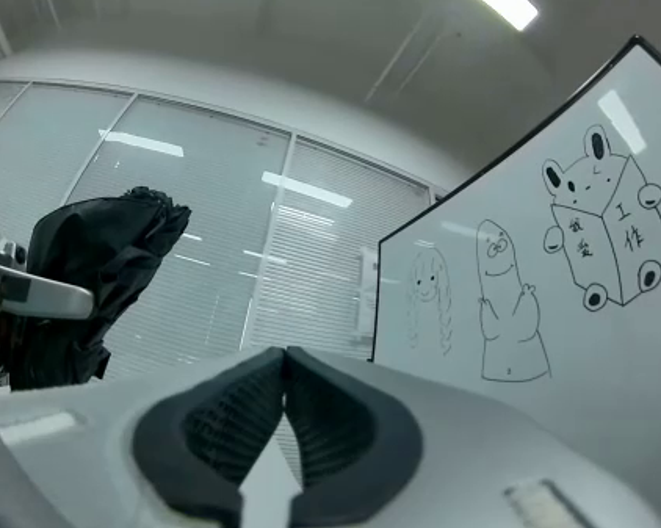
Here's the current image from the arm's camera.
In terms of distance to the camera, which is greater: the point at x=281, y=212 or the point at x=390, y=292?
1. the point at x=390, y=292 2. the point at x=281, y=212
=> 2
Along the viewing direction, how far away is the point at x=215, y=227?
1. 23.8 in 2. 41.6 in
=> 2
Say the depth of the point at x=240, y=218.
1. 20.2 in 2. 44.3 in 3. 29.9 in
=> 2
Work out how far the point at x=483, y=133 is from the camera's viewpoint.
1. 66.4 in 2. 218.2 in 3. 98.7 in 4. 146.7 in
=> 3
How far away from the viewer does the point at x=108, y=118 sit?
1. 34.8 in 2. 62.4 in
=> 1
